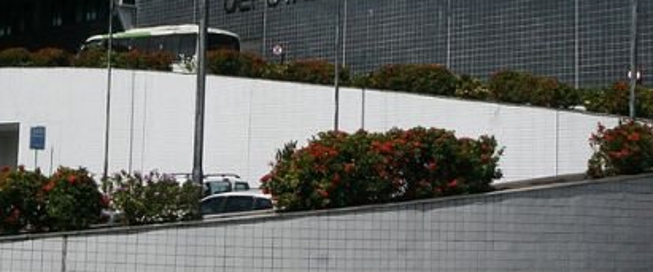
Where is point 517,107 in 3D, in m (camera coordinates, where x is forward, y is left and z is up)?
(24.83, -4.08, 0.64)

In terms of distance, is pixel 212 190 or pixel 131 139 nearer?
pixel 212 190

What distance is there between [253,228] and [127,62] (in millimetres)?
25072

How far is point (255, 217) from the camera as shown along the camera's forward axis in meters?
11.0

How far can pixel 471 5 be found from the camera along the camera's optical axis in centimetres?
3557

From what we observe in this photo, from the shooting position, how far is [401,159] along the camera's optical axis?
1192cm

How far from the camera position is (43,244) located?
10.1 m

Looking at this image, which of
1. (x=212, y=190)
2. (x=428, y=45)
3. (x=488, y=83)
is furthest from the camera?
(x=428, y=45)

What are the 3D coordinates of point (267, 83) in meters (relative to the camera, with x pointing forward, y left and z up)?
(31.10, 1.63, 1.45)

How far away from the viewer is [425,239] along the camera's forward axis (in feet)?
38.2

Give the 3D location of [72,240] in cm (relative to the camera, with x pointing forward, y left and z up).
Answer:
(1021, 233, -97)

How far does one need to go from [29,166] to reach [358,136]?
2663 cm

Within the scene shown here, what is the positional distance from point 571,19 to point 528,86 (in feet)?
24.2

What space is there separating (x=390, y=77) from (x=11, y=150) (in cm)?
1653

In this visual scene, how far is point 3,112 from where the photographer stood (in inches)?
1493

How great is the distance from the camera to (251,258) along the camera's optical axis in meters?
10.8

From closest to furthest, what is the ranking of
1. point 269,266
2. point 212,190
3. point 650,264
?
point 269,266, point 650,264, point 212,190

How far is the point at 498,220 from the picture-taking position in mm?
12100

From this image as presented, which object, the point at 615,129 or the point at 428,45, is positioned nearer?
the point at 615,129

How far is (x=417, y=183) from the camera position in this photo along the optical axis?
39.6 ft

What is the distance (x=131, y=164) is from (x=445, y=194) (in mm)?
23396

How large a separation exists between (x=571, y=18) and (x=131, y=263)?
24.7 metres

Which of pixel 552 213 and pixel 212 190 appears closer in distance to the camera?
pixel 552 213
